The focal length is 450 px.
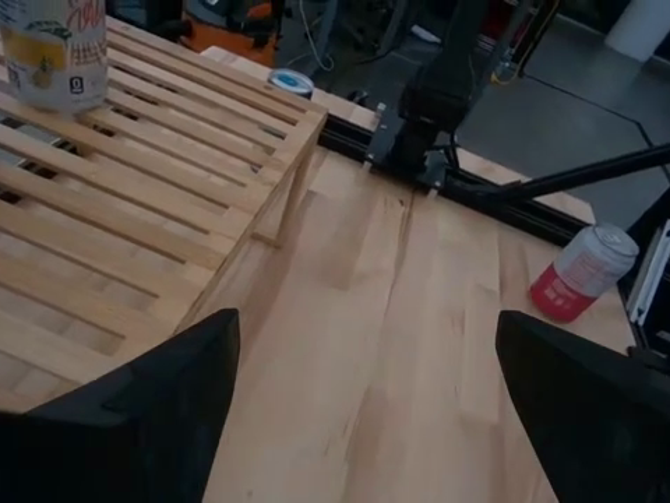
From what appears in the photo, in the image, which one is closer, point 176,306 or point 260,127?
point 176,306

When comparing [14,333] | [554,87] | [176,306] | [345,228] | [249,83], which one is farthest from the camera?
[554,87]

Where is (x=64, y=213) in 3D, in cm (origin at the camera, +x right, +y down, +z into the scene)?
(-14.1, -2.0, 23.5)

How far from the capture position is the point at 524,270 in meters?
0.62

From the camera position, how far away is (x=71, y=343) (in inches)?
7.37

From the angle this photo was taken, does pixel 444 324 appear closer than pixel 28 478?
No

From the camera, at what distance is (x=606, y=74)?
16.988 ft

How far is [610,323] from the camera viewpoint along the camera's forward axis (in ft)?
1.96

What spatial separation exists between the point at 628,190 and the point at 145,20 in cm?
324.3

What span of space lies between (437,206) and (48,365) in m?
0.57

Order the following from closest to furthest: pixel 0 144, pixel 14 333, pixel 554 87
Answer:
pixel 14 333 → pixel 0 144 → pixel 554 87

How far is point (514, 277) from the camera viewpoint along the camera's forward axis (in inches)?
23.70

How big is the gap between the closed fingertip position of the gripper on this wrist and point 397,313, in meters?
0.39

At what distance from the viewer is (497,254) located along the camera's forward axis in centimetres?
62.8

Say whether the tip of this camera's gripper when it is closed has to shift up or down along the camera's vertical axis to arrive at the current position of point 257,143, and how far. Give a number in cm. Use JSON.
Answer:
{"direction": "up", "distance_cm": 10.0}

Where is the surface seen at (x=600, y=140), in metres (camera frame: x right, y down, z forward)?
(2.201, -0.918, 3.723)

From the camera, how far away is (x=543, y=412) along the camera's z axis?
0.287 feet

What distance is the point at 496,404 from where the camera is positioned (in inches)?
17.49

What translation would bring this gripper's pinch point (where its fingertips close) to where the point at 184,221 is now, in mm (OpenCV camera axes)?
(-94, -37, 146)

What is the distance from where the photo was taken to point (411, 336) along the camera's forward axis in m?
0.47

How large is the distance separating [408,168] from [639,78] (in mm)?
6265

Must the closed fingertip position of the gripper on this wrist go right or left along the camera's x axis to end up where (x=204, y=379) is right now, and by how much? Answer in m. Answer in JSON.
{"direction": "left", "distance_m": 0.034}

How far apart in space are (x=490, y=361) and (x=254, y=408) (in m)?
0.26

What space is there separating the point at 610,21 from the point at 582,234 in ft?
21.89

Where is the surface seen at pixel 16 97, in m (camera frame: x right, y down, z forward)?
(-0.200, -0.097, 0.281)

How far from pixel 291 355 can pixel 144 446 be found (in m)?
0.36

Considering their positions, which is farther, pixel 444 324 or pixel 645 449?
pixel 444 324
